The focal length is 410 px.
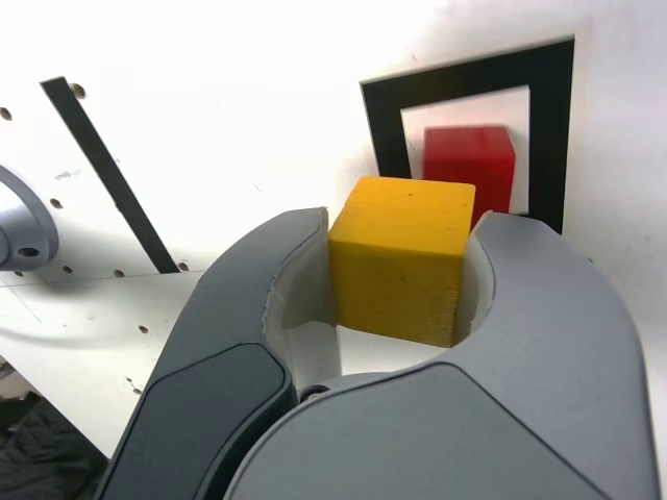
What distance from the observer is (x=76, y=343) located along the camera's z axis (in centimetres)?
41.5

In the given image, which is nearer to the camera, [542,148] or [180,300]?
[542,148]

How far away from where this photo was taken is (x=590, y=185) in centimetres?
21.4

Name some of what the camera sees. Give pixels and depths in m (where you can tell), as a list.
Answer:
- straight black strip (109, 176): 0.276 m
- yellow cube (401, 256)
- red cube (472, 168): 0.180 m

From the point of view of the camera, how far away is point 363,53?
0.20 metres

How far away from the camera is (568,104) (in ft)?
0.63

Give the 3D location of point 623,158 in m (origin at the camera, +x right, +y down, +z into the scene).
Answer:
(0.147, -0.046, 0.202)

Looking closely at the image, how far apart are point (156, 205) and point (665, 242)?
31.4cm

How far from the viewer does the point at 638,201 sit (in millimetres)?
214

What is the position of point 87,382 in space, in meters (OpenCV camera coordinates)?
(-0.279, 0.152, 0.462)

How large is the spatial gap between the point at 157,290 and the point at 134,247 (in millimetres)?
44

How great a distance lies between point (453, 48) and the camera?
189mm

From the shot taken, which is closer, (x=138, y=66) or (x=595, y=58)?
(x=595, y=58)

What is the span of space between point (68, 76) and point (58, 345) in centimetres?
30.5

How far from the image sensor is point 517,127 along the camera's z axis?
204 millimetres

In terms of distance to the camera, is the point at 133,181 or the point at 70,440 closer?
the point at 133,181

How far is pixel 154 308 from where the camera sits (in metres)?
0.35

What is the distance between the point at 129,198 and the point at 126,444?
25.6cm
